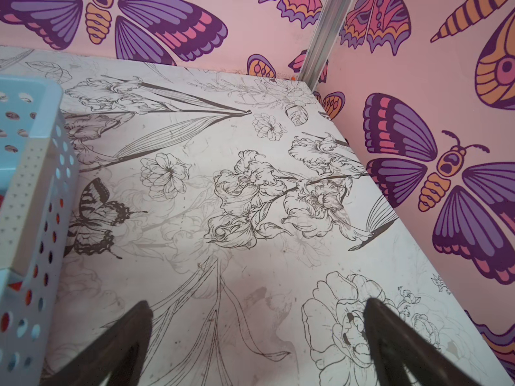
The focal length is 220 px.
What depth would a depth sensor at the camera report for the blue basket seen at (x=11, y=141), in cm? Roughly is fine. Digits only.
19

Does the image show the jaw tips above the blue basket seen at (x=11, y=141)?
no

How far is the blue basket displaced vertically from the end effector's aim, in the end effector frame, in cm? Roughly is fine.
up 4

